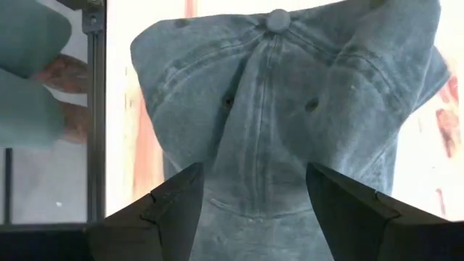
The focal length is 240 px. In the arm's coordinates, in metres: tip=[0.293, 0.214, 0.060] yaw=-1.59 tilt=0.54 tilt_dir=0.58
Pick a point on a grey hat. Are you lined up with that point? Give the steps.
Grey hat: pixel (280, 89)
Going straight down, the gripper lands at: (269, 166)
Offset right in the picture ≈ 0.005 m
Offset up in the picture ≈ 0.046 m
Picture right, in the arm's axes = (cos(yaw), sin(yaw)) = (cos(-1.59), sin(-1.59)) = (-0.019, -1.000)
Picture up, in the arm's axes = (-sin(yaw), cos(yaw)) = (1.000, -0.019)
Move = offset right × picture right + offset up × picture up = 0.005 × (-0.019, -1.000) + 0.046 × (1.000, -0.019) = (0.046, -0.006) m
Target = tip + move = (0.293, 0.214) + (0.046, -0.006) = (0.339, 0.208) m
Distance to move = √(0.046² + (-0.006)²) = 0.046 m
Lined up (within 0.02 m)? 0.046 ≥ 0.02, so no
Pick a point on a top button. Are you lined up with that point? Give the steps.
Top button: pixel (279, 20)
Going straight down, the gripper lands at: (269, 166)
Offset right in the picture ≈ 0.004 m
Offset up in the picture ≈ 0.095 m
Picture right, in the arm's axes = (cos(yaw), sin(yaw)) = (cos(-1.59), sin(-1.59)) = (-0.019, -1.000)
Picture up, in the arm's axes = (-sin(yaw), cos(yaw)) = (1.000, -0.019)
Move = offset right × picture right + offset up × picture up = 0.004 × (-0.019, -1.000) + 0.095 × (1.000, -0.019) = (0.095, -0.006) m
Target = tip + move = (0.293, 0.214) + (0.095, -0.006) = (0.388, 0.208) m
Distance to move = √(0.095² + (-0.006)²) = 0.095 m
Lined up (within 0.02 m)? 0.095 ≥ 0.02, so no
